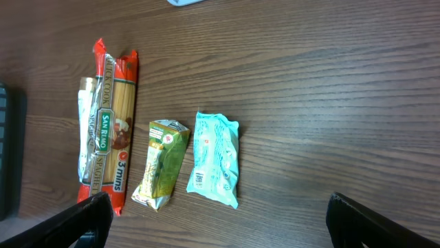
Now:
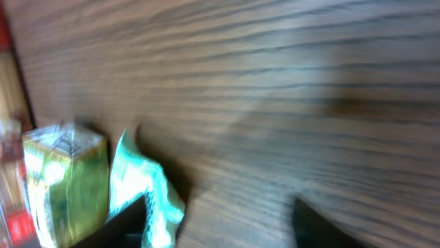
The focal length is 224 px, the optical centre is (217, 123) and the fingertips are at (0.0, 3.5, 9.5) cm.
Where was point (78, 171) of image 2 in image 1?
[179, 140]
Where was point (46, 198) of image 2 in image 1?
[158, 155]
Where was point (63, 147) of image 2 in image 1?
[173, 127]
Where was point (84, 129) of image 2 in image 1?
[180, 123]
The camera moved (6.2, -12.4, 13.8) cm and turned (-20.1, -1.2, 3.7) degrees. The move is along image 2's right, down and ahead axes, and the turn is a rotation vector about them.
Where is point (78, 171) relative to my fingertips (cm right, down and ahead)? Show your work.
Match in image 1: (179, 140)
Lens distortion: small
With the camera's turn undone = (179, 140) rotated by (20.1, 1.2, -3.7) degrees = (181, 62)
Disparity in y = 62 − 171 = -109 px
Pixels from centre = 62 − 123 = -61 px
Depth = (focal length × move down − pixels from centre × move ahead) ÷ disparity = (224 × (-12.4) − (-61) × 13.8) ÷ (-109) = (-2777.6 − (-841.8)) ÷ (-109) = -1935.8 ÷ (-109) = 17.8 cm
Right of the camera ≈ -11.3 cm
Down from the camera ≈ 3.9 cm
Offset = (right, down, depth) − fingertips = (-11.3, 3.9, 17.8) − (0.0, 3.5, 9.5) = (-11.3, 0.4, 8.3) cm
Between the fingers? no
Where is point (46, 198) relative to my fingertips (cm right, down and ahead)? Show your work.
Match in image 1: (158, 155)
Lens distortion: small
With the camera's turn undone = (158, 155) rotated by (20.1, 1.2, -3.7) degrees = (162, 79)
Disparity in y = 79 − 198 = -119 px
Pixels from centre = 79 − 123 = -44 px
Depth = (focal length × move down − pixels from centre × move ahead) ÷ disparity = (224 × (-12.4) − (-44) × 13.8) ÷ (-119) = (-2777.6 − (-607.2)) ÷ (-119) = -2170.4 ÷ (-119) = 18.2 cm
Right of the camera ≈ -14.1 cm
Down from the camera ≈ 6.2 cm
Offset = (right, down, depth) − fingertips = (-14.1, 6.2, 18.2) − (0.0, 3.5, 9.5) = (-14.1, 2.7, 8.7) cm
Between the fingers? no
